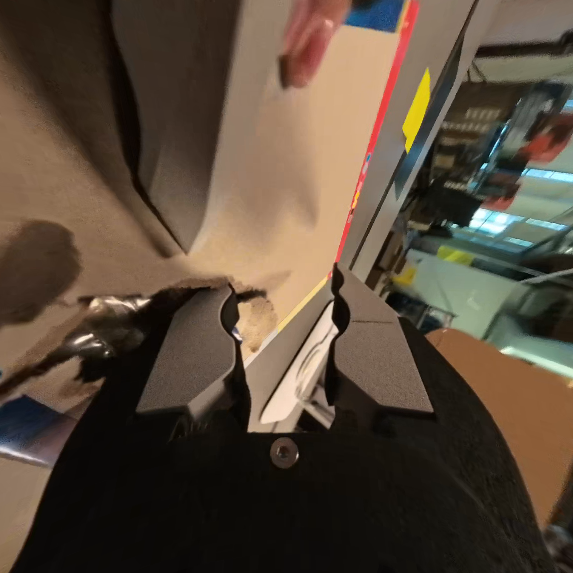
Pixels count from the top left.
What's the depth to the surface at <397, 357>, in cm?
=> around 7.6 cm
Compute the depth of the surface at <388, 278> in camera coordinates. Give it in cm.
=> around 308.9 cm
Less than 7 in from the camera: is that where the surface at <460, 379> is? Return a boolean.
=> true
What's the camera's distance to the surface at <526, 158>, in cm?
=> around 309.9 cm
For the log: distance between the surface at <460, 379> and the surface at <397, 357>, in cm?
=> around 1.7 cm
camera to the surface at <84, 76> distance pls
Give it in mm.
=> around 48 mm
